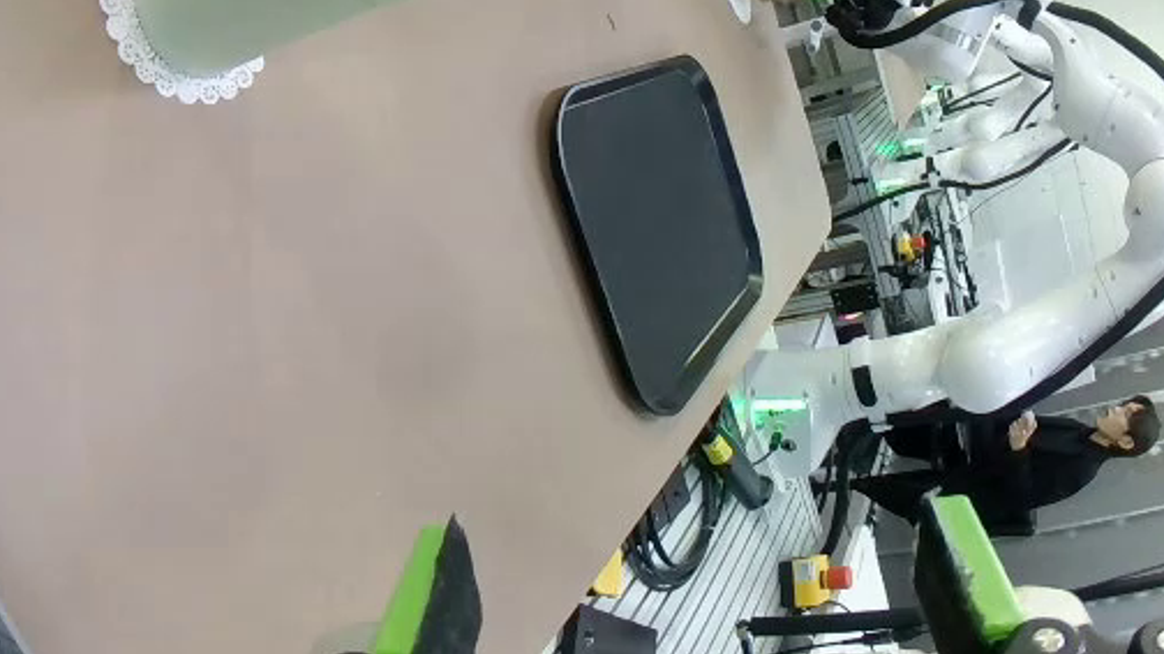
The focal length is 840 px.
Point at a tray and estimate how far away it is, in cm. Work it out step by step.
Pixel: (661, 227)
Endpoints: (616, 77), (707, 376)
Size in the image = √((707 - 616)² + (376 - 77)²) = 313 px
Actual size ≈ 26.4 cm
Distance from the camera = focal length · actual size / size in the image = 840 · 26.4 / 313 = 70.8 cm
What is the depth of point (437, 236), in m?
0.456
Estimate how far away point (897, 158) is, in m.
2.865
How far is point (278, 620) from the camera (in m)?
0.300
